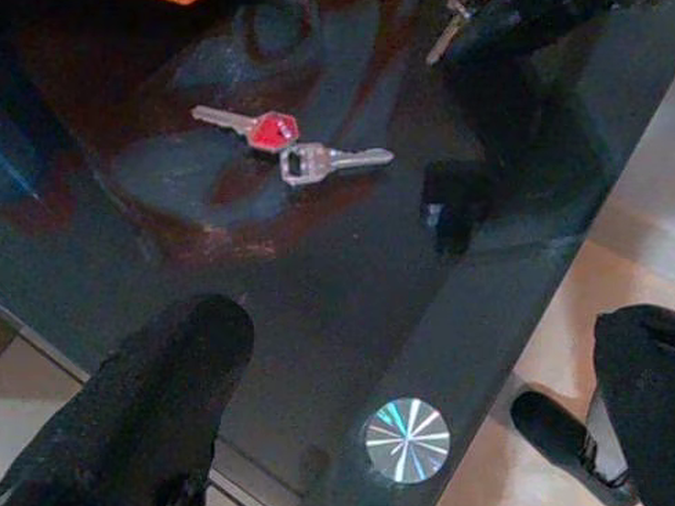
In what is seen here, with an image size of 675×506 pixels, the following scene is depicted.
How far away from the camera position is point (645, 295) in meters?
0.778

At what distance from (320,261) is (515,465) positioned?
1.943 feet

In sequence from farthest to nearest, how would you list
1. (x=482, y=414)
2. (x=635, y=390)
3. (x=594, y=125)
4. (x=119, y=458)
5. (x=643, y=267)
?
1. (x=643, y=267)
2. (x=594, y=125)
3. (x=482, y=414)
4. (x=635, y=390)
5. (x=119, y=458)

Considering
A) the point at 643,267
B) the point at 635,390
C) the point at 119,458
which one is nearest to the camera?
the point at 119,458

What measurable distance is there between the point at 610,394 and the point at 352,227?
0.478ft

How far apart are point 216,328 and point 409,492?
0.129 metres

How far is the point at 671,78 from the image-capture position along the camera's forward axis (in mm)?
250

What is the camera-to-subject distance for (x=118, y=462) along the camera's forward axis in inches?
2.42

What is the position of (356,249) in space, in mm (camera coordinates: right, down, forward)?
(8, -1, 222)

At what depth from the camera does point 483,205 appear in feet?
0.751

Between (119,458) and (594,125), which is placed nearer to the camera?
(119,458)

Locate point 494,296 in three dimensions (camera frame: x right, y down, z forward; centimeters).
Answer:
(6.2, 1.7, 21.4)

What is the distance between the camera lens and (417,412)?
195 mm

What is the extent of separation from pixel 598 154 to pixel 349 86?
114 millimetres

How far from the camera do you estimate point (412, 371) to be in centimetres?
20.2

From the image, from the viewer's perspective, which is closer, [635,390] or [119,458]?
[119,458]

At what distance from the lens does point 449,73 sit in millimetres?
254

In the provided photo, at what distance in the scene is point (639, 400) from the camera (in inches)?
3.20

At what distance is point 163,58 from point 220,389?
0.220 metres

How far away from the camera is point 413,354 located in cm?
20.5

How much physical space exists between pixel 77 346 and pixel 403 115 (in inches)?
6.37

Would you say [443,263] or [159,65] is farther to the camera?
[159,65]

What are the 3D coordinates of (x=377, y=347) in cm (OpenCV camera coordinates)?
(1.5, 3.6, 20.6)
